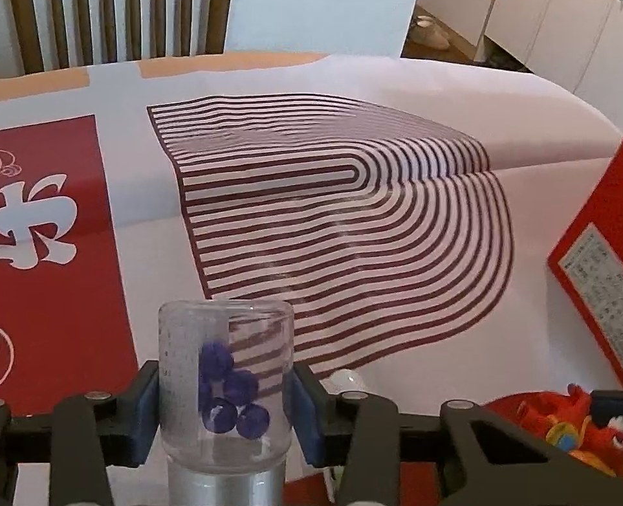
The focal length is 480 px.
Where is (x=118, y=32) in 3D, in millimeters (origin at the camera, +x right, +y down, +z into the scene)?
(-394, -478, 899)

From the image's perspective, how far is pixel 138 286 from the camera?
0.704 feet

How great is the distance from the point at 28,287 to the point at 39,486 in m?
0.10

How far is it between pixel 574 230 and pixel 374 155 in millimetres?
136

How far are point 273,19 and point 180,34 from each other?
9.10 inches

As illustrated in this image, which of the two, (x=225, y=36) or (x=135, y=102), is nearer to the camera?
(x=135, y=102)

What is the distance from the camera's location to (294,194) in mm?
271

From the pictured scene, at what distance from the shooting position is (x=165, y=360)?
0.417ft

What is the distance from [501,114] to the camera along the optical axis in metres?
0.41

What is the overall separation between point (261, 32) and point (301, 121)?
86.2cm

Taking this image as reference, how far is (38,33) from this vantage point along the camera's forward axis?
762 millimetres

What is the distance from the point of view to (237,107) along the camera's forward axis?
328 millimetres

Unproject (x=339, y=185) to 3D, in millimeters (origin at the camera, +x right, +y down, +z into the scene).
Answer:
(17, -40, 284)

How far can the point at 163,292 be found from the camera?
21.6 centimetres

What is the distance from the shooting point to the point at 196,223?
0.800ft

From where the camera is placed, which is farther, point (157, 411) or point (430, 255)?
point (430, 255)

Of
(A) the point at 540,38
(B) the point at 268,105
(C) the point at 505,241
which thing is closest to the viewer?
(C) the point at 505,241
